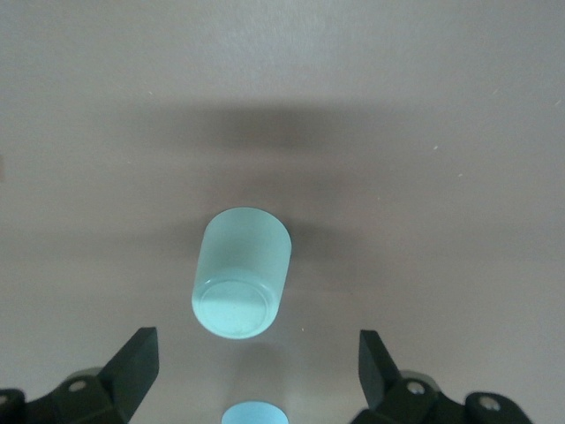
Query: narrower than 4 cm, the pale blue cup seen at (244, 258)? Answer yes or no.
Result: No.
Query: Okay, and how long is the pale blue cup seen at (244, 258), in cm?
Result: 10.0
